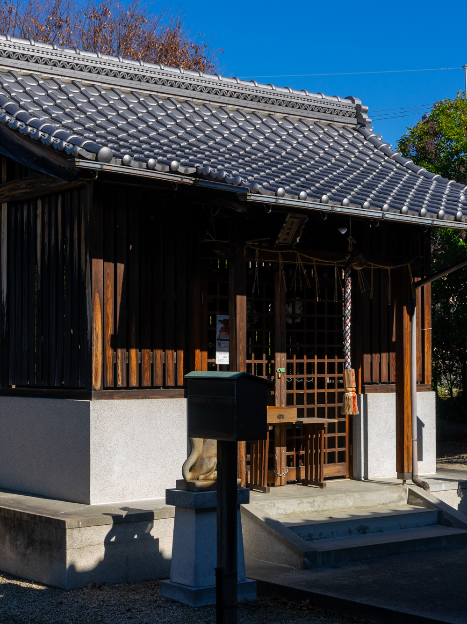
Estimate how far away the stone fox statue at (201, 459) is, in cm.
656.6
